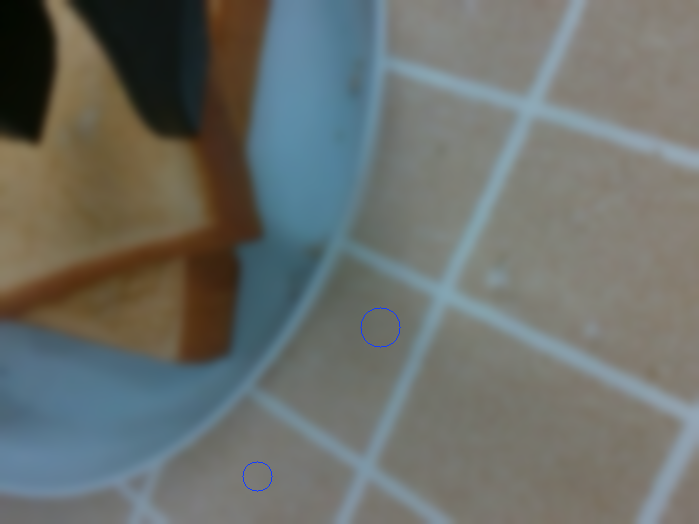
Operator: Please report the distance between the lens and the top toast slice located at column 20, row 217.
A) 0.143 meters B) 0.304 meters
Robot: A) 0.143 meters
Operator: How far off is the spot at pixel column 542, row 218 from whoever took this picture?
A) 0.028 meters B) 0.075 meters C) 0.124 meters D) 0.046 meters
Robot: C) 0.124 meters
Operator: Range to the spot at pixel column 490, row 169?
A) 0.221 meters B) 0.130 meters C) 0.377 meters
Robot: B) 0.130 meters
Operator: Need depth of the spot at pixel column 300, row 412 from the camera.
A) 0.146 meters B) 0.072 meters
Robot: A) 0.146 meters
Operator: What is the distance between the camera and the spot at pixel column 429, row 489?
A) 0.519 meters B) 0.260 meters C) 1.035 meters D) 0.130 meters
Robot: D) 0.130 meters
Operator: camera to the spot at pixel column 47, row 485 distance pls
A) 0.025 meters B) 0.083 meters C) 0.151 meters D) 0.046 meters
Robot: C) 0.151 meters
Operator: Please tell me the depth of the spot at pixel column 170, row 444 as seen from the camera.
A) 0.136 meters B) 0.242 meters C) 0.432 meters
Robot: A) 0.136 meters
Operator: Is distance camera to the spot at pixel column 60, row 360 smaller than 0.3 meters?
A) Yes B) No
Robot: A) Yes
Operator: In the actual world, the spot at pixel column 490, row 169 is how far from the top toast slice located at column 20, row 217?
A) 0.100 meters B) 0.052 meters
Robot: A) 0.100 meters
